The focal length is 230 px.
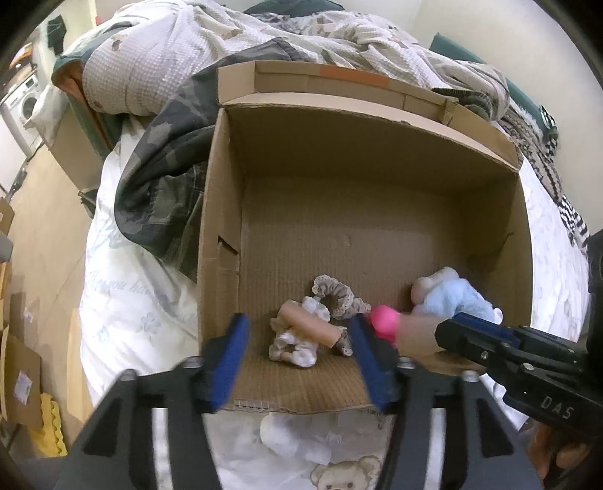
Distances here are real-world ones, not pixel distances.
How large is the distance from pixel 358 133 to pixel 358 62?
0.35 metres

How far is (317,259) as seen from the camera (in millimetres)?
220

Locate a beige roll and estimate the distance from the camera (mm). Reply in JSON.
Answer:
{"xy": [313, 326], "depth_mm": 172}

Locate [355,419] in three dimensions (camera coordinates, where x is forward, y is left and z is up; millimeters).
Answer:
(168, -51, -147)

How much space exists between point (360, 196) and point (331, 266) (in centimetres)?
8.1

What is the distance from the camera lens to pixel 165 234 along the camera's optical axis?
0.18 m

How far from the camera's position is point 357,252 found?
224 millimetres

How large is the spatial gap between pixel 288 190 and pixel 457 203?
217mm

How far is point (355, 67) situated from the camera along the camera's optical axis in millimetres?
328

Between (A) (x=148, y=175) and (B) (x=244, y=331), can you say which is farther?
(A) (x=148, y=175)

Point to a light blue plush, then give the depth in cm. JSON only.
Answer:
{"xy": [458, 298], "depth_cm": 17.4}

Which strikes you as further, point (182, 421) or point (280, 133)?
point (280, 133)

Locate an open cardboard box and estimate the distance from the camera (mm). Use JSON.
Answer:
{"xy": [222, 211], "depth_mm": 146}

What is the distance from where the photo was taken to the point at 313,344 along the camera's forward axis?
0.572ft

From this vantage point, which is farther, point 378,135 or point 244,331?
point 378,135

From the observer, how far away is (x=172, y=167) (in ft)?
0.66

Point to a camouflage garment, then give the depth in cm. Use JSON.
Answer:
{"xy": [158, 181], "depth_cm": 20.0}

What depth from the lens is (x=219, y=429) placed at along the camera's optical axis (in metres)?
0.16

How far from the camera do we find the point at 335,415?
0.553 feet

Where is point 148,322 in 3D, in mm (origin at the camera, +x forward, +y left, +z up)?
(187, 148, -65)

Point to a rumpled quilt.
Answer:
[158, 72]

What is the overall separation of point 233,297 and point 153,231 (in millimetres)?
95
